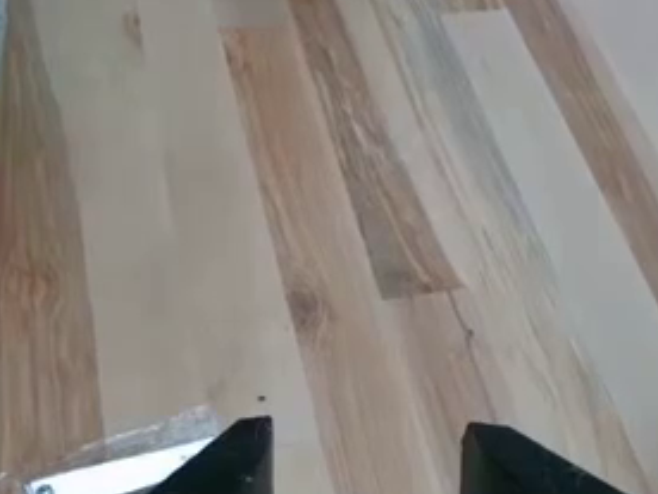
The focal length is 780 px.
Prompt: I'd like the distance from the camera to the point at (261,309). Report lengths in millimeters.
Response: Roughly 351mm.

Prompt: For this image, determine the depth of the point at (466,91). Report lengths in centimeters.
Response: 44cm from the camera.

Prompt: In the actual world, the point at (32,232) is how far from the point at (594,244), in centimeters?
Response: Around 27cm, point to point.

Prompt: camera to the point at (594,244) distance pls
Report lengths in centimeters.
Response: Close to 39cm.

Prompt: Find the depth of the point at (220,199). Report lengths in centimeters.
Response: The camera is 38cm from the point at (220,199).

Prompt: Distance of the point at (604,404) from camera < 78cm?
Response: yes

